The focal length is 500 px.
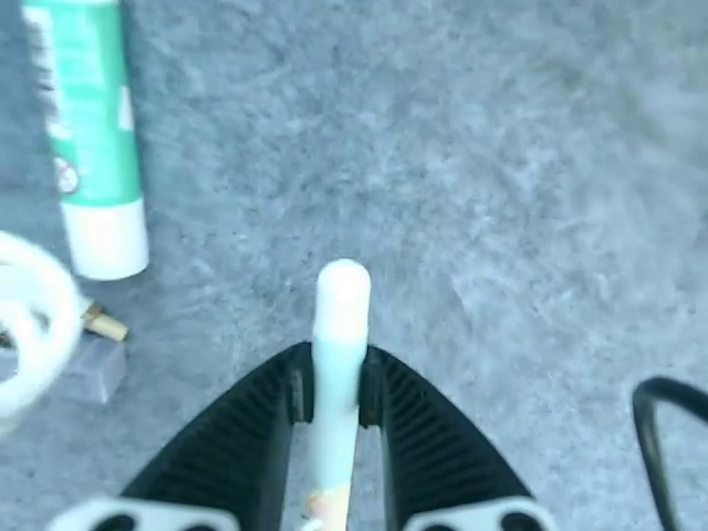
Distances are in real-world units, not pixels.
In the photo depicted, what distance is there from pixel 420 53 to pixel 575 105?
0.04m

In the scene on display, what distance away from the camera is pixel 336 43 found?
12.5cm

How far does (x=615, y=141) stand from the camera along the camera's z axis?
135 millimetres

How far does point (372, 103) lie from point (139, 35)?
6.0cm

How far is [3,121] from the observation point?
0.447ft

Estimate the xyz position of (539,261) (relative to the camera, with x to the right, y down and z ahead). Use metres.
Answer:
(0.052, -0.001, 0.152)

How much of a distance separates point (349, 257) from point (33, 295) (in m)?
0.10

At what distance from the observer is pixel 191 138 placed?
5.40 inches

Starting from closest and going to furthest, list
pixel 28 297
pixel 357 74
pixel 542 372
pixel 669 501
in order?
pixel 357 74
pixel 28 297
pixel 542 372
pixel 669 501

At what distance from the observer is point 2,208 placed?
0.15 metres

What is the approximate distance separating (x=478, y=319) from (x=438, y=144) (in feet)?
0.20

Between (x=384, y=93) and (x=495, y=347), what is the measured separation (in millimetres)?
91

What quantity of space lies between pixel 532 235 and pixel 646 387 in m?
0.07

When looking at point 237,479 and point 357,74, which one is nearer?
point 237,479

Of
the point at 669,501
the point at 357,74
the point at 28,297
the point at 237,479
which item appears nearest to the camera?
the point at 237,479

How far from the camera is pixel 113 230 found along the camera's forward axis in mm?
133

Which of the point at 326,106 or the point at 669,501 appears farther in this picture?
the point at 669,501

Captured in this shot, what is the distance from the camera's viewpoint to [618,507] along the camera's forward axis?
0.20 meters

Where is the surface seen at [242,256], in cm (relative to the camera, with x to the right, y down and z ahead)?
(-3.9, -0.3, 15.4)

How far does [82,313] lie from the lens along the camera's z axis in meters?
0.16

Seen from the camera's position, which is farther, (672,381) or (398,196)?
(672,381)

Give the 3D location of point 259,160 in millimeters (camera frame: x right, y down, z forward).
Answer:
(-30, -29, 140)

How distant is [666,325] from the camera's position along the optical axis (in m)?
0.16
